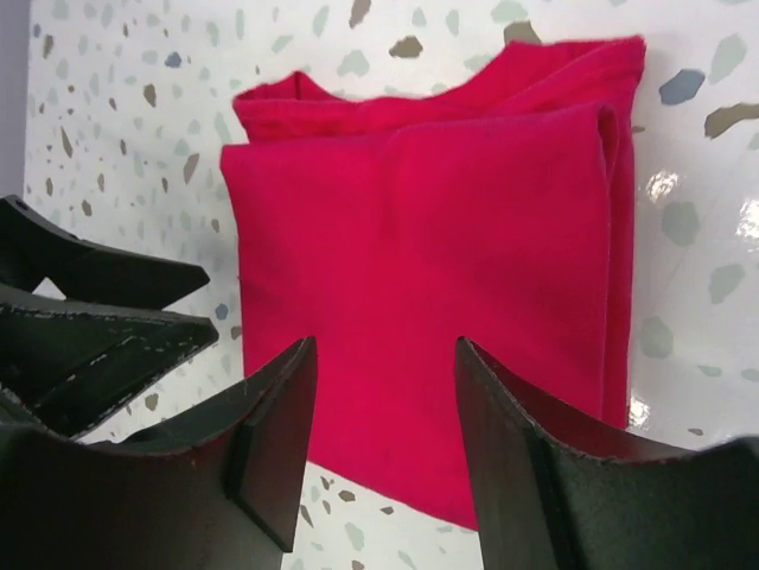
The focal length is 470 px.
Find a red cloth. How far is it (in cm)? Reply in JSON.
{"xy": [407, 226], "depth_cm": 21.9}
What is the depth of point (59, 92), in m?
0.438
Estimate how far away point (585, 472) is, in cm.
5.0
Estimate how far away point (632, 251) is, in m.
0.187
